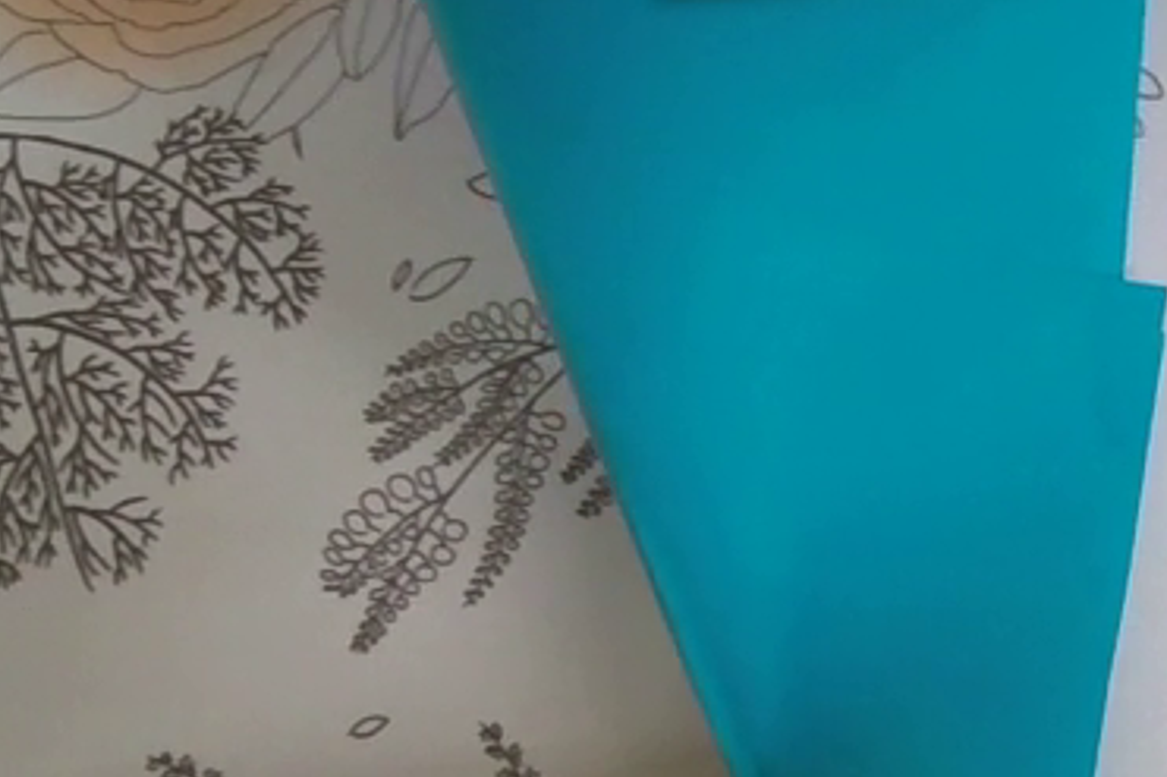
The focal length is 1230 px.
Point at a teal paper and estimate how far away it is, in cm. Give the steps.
Position in the image: (816, 209)
Edge pixels: (562, 341), (1129, 124)
Size in pixels = √((1129 − 562)² + (341 − 124)²) = 607 px
True size ≈ 5.5 cm
Depth = focal length × true size / size in pixels = 1230 × 5.5 / 607 = 11.1 cm
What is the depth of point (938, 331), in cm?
10.8
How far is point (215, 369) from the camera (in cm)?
11.0
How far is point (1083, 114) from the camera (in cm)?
11.1
